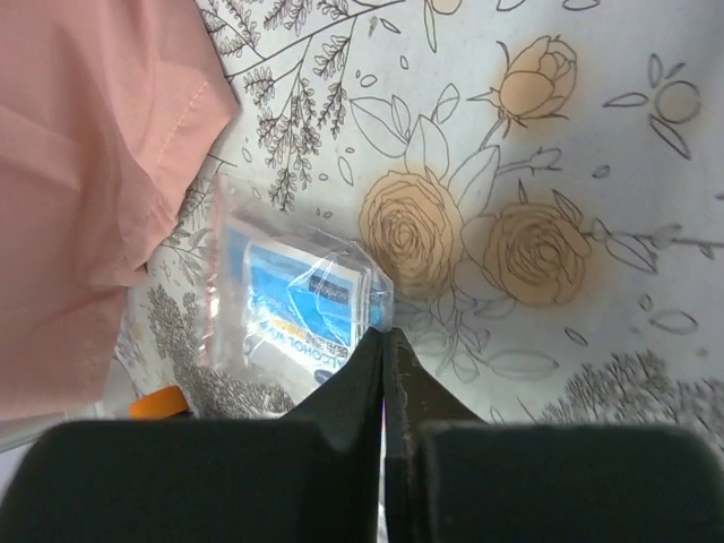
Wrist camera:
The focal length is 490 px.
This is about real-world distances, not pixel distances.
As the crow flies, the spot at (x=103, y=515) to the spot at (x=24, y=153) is 11 in.
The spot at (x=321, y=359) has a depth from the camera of 7 in.
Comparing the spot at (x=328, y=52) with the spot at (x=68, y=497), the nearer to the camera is the spot at (x=68, y=497).
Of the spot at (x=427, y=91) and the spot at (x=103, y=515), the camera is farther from the spot at (x=427, y=91).
